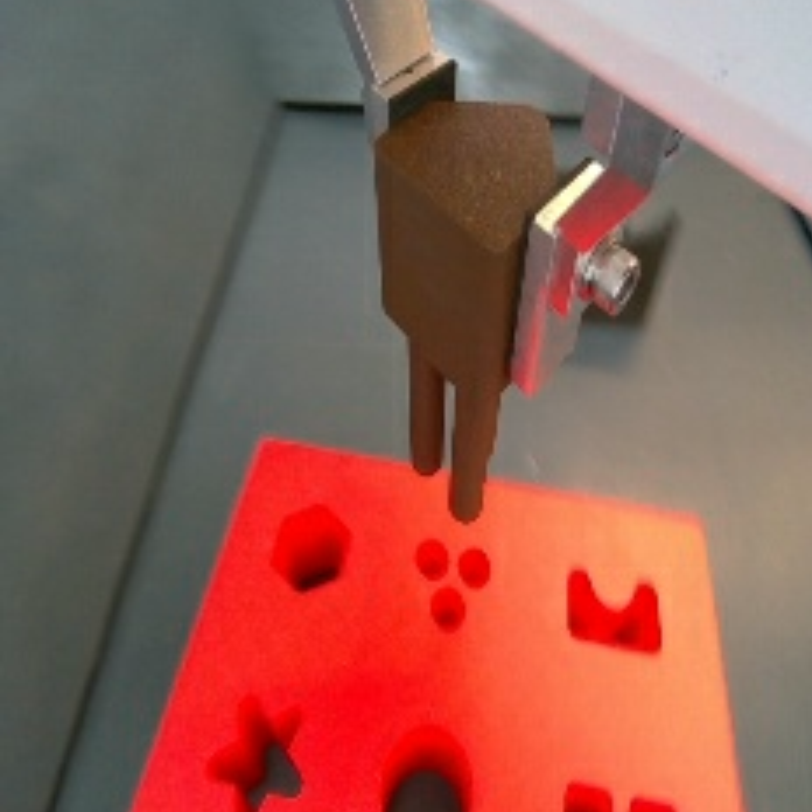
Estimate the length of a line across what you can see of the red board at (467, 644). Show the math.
True size ≈ 23.3 cm
Endpoints: (190, 644), (719, 644)
Size in the image = 719 − 190 = 529 px
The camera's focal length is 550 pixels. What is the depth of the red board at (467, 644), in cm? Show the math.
Depth = focal length × true size / size in the image = 550 × 23.3 / 529 = 24.2 cm
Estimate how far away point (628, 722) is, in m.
0.226
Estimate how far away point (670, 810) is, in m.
0.211
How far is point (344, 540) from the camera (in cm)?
27.4
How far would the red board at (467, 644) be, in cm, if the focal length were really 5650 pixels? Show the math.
Depth = focal length × true size / size in the image = 5650 × 23.3 / 529 = 248.9 cm
